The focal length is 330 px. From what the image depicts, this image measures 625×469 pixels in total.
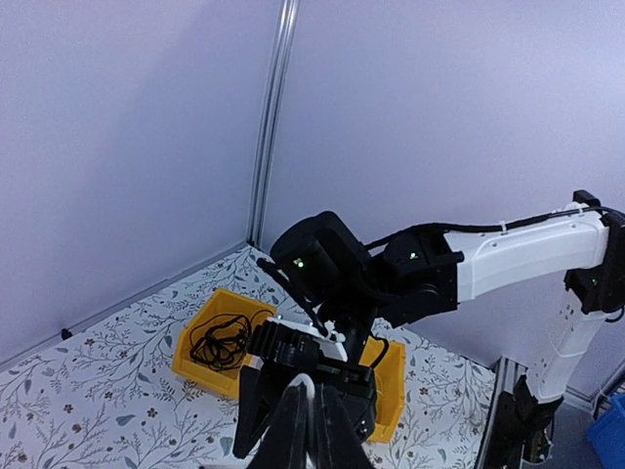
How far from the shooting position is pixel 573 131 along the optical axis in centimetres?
45.8

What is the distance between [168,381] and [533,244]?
55.0 centimetres

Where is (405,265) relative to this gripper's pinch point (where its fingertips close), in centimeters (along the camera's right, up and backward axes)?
(8.6, 2.0, -19.6)

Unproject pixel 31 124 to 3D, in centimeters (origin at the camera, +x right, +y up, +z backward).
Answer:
(-40.3, 15.3, -35.0)

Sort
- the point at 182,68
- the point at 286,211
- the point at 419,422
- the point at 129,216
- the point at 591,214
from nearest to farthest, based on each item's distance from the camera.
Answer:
the point at 591,214
the point at 419,422
the point at 182,68
the point at 129,216
the point at 286,211

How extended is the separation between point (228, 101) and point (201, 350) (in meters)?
0.51

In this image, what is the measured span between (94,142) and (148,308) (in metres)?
0.34

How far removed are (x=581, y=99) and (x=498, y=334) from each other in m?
0.53

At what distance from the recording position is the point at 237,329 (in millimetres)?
596

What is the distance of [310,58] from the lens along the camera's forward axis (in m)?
0.70

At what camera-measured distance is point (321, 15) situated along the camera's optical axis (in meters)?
0.65

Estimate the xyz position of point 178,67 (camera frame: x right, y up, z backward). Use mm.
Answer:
(-242, 298, -532)

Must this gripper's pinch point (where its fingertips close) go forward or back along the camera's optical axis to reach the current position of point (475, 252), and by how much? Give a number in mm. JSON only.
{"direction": "forward", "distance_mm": 184}

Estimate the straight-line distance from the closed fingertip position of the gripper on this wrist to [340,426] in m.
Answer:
0.03

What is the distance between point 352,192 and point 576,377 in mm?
710

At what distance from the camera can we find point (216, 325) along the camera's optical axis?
1.778 feet

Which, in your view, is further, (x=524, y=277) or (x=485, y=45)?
(x=485, y=45)

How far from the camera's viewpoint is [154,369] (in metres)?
0.49

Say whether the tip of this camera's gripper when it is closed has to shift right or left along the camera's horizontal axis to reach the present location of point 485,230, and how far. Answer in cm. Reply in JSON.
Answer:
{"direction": "right", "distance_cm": 17.8}

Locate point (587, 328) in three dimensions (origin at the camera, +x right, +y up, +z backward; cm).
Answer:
(34.9, -12.4, -30.4)

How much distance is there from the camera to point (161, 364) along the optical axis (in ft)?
1.66

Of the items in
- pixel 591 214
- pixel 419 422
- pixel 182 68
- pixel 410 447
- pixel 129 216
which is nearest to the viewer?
pixel 591 214

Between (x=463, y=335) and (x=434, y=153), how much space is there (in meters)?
0.43

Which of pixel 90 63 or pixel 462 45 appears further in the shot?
pixel 462 45

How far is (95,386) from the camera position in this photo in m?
0.43

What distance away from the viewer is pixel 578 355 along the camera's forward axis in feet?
1.07

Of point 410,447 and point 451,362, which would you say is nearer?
point 410,447
